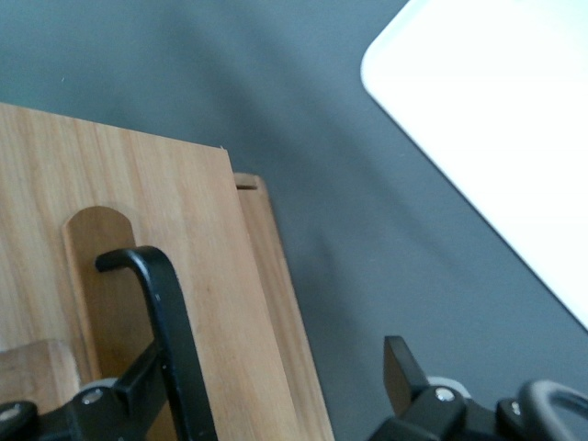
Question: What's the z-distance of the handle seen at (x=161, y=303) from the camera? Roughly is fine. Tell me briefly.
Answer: 13 cm, roughly.

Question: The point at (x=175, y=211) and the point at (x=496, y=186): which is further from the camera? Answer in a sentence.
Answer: The point at (x=496, y=186) lies farther out.

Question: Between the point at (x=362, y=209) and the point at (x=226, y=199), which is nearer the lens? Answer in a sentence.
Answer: The point at (x=226, y=199) sits closer.

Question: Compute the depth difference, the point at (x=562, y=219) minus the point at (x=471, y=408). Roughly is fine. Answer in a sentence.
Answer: It's 19 cm farther away.

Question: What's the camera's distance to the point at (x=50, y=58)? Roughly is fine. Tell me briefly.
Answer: 62 cm, roughly.

